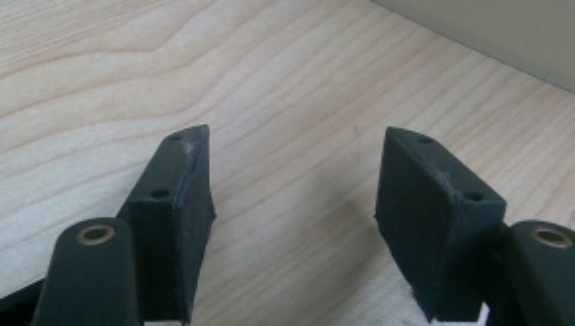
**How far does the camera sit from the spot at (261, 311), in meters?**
about 0.101 meters

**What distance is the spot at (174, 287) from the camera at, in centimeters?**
about 7.3 centimeters

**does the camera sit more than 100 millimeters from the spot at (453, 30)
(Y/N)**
Y

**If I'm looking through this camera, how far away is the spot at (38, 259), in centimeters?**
about 9.9 centimeters

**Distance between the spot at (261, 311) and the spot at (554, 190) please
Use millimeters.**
about 89 millimeters

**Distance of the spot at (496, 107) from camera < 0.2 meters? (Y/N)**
Y

